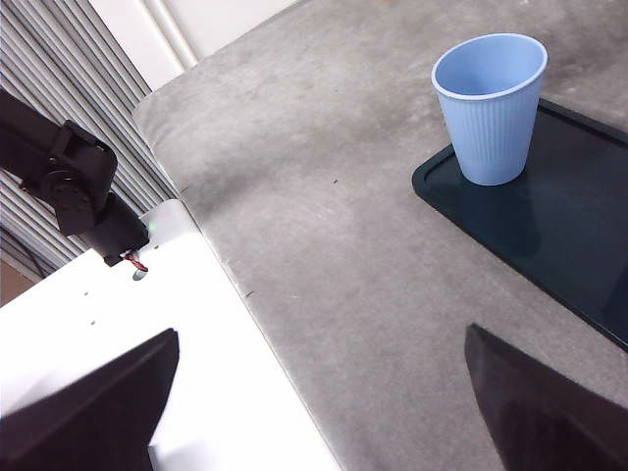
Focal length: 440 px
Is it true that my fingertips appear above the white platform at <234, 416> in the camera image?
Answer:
yes
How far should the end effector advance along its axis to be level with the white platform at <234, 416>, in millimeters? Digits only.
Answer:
174
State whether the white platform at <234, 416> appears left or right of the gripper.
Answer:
left
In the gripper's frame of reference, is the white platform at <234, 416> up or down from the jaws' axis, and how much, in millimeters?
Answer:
down 192
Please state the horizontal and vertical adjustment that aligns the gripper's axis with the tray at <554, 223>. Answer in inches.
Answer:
right 7.4, down 2.0
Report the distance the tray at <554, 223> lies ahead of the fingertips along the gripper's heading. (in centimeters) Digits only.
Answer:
23.6
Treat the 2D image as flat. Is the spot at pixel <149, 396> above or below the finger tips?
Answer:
below
